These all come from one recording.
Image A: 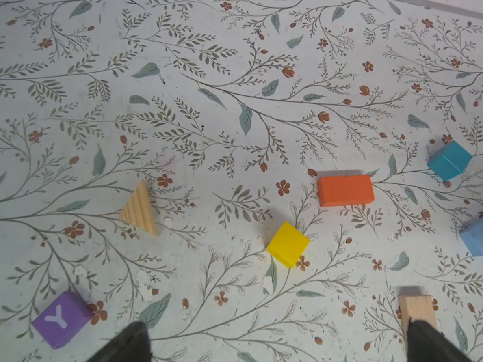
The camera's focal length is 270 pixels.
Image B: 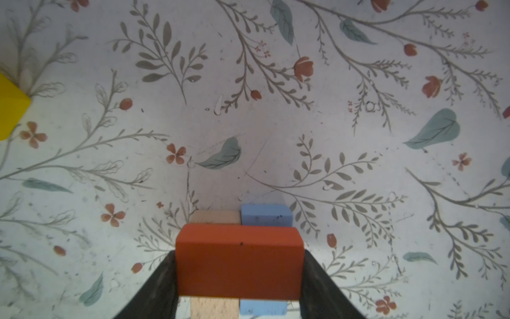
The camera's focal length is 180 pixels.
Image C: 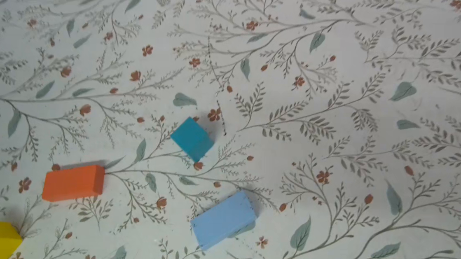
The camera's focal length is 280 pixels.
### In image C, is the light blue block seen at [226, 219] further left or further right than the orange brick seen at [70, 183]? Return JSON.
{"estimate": "right"}

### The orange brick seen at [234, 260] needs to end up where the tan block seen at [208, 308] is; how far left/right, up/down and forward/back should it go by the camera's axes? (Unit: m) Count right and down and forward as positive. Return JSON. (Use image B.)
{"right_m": -0.016, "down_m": 0.039, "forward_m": 0.023}

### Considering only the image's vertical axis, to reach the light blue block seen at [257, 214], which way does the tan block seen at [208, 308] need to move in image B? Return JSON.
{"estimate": "up"}

